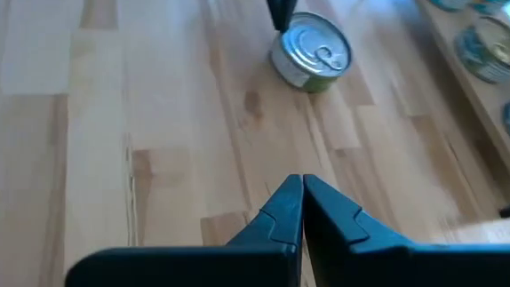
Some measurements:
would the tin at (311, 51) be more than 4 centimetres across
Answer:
yes
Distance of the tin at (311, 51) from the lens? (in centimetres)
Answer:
around 30.2 centimetres
